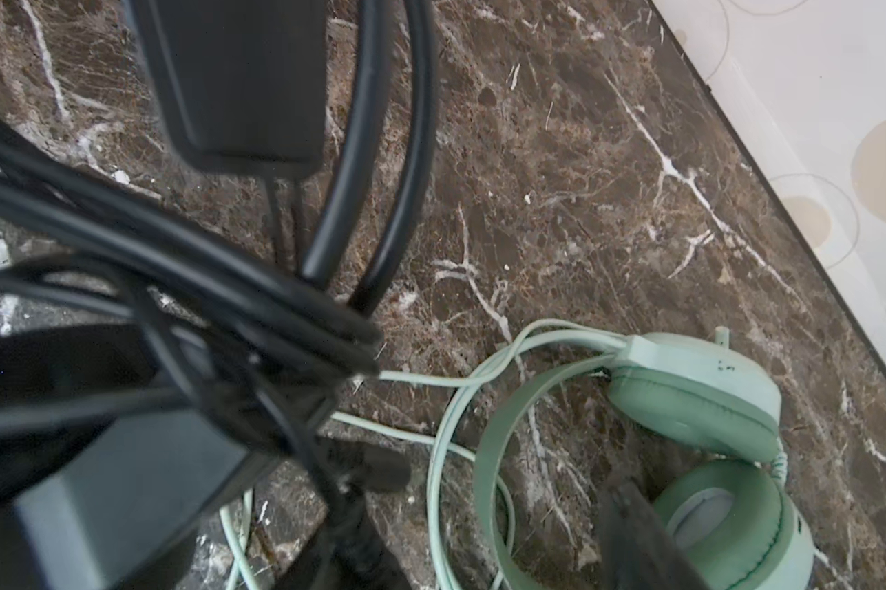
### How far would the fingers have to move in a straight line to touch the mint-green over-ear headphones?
21.0cm

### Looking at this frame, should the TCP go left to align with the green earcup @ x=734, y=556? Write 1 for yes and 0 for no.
0

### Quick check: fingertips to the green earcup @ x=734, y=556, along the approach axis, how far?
8.4cm

